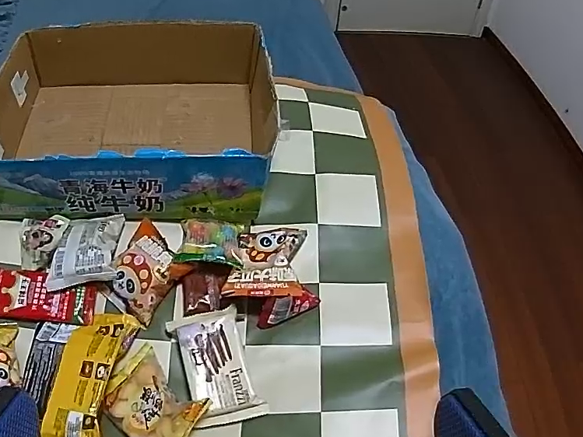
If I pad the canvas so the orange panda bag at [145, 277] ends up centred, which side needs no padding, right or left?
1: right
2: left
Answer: 1
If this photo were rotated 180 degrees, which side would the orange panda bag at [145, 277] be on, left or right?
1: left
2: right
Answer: 2
